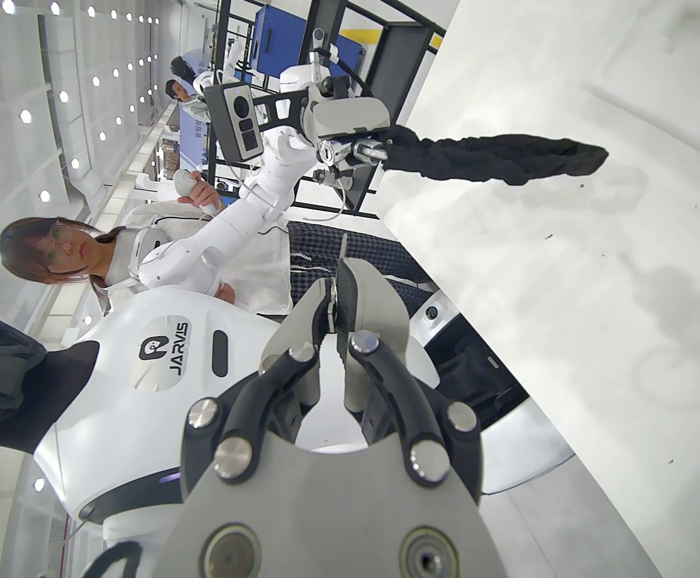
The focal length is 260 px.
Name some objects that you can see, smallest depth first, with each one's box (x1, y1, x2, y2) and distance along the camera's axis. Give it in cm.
black metal rack: [208, 0, 446, 218]; 104.6 cm
blue box: [250, 5, 363, 78]; 167.5 cm

